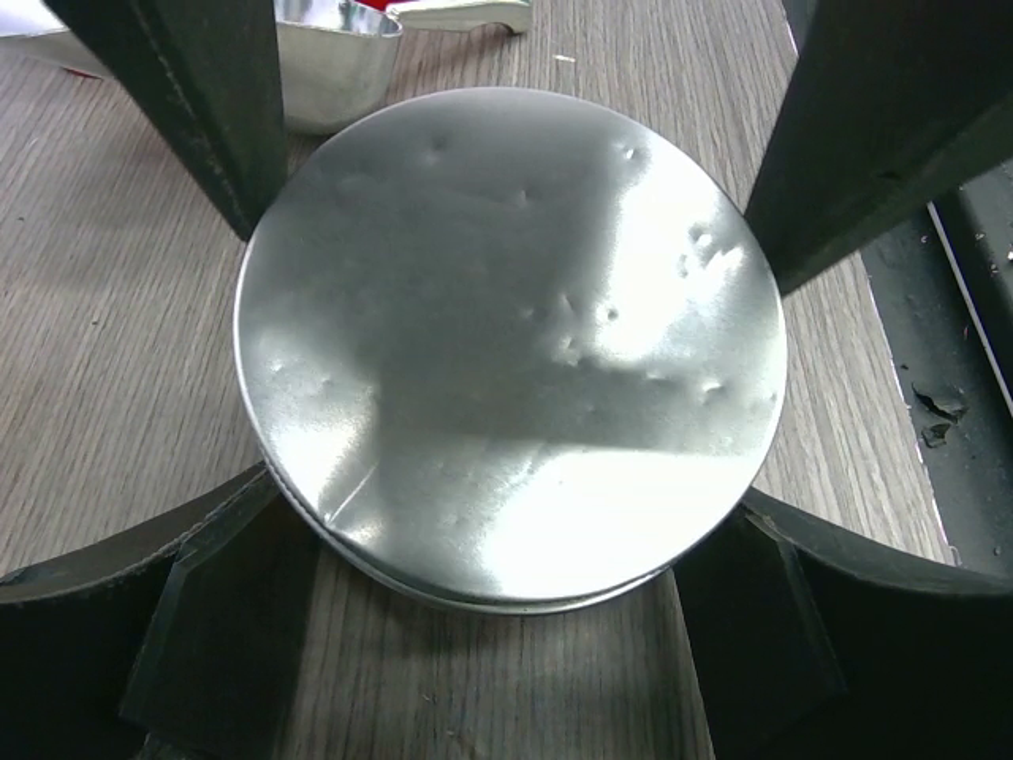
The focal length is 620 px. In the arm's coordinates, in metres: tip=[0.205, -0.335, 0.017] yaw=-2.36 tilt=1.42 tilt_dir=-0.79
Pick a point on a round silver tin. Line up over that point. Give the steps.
Round silver tin: at (507, 349)
Where the gripper would land: (494, 459)
Gap right in the picture: about 0.003 m
Gap up in the picture: about -0.011 m (as if seen from straight overhead; perspective puts the point's pixel above the landing spot)
Picture right, in the arm's axes = (cos(yaw), sin(yaw)) = (cos(-2.36), sin(-2.36)) = (-0.710, -0.704)
Picture up, in the arm's axes = (-sin(yaw), cos(yaw)) = (0.704, -0.710)
Move = gap right * picture right + gap up * picture up = 0.003 * (-0.710, -0.704) + (-0.011) * (0.704, -0.710) = (-0.010, 0.006) m
New position = tip + move = (0.205, -0.335) + (-0.010, 0.006) = (0.195, -0.329) m
Distance to move = sqrt((-0.010)^2 + 0.006^2) = 0.012 m
Already lined up (within 0.02 m)? 0.012 < 0.02, so yes
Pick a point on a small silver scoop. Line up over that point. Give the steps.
Small silver scoop: at (341, 57)
Where the gripper would land: (494, 459)
Gap right in the picture: about -0.044 m
Gap up in the picture: about 0.110 m
Picture right, in the arm's axes = (cos(yaw), sin(yaw)) = (cos(-2.36), sin(-2.36)) = (-0.710, -0.704)
Picture up, in the arm's axes = (-sin(yaw), cos(yaw)) = (0.704, -0.710)
Move = gap right * picture right + gap up * picture up = -0.044 * (-0.710, -0.704) + 0.110 * (0.704, -0.710) = (0.109, -0.047) m
New position = tip + move = (0.205, -0.335) + (0.109, -0.047) = (0.314, -0.382) m
Distance to move = sqrt(0.109^2 + (-0.047)^2) = 0.119 m
Already lined up (within 0.02 m)? 0.119 >= 0.02, so no
